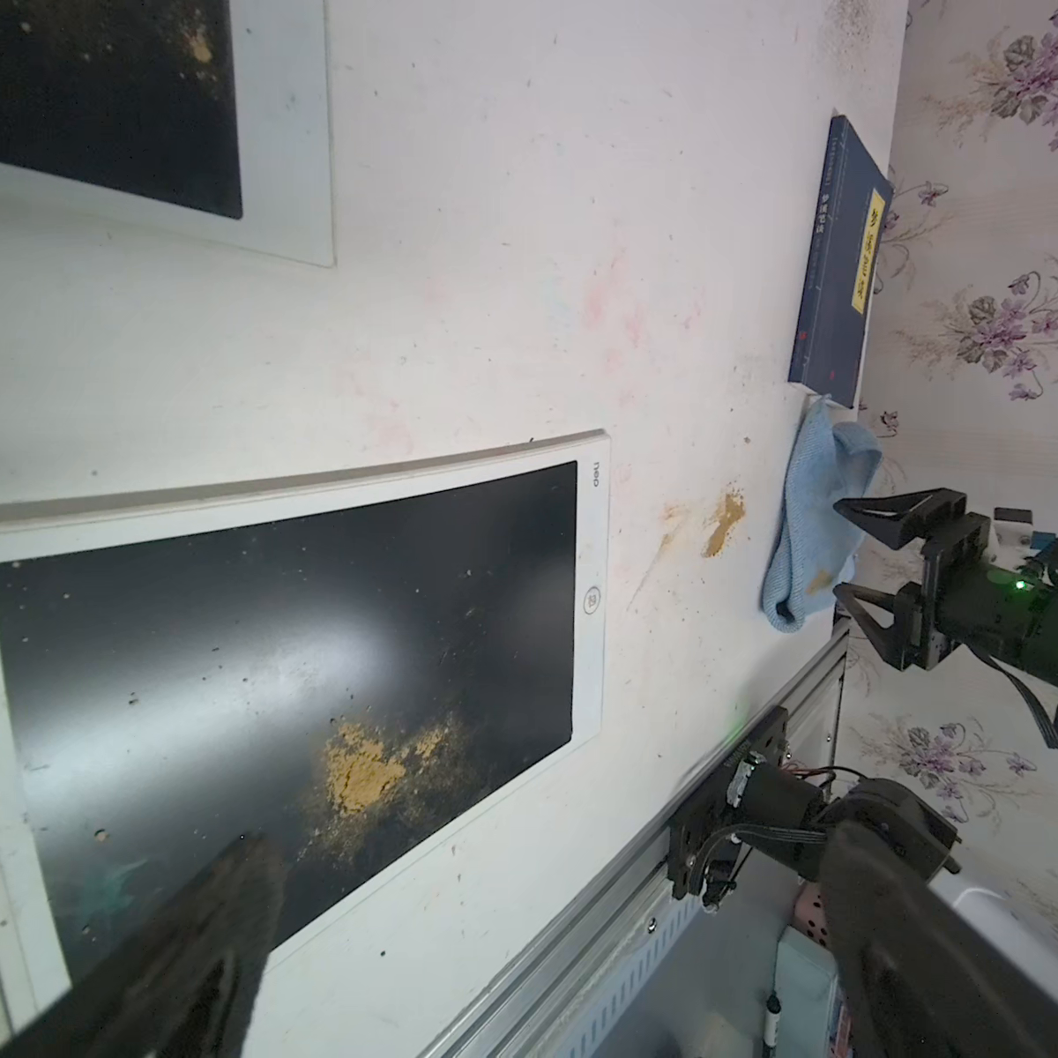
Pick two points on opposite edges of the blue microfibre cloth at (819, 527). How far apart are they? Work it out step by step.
Physical span: about 17.4 cm
Edges: (795, 631), (844, 422)
Span in pixels = sqrt((844 - 795)^2 + (631 - 422)^2) = 215 px
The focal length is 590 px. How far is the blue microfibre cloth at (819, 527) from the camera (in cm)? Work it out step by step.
Distance from the camera = focal length * physical span / span in pixels = 590 * 17.4 / 215 = 47.7 cm
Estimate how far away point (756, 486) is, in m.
0.452
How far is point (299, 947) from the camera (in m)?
0.212
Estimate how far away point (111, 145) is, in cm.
13.8
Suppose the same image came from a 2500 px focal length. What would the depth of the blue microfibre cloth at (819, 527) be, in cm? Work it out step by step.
Distance from the camera = focal length * physical span / span in pixels = 2500 * 17.4 / 215 = 202.3 cm
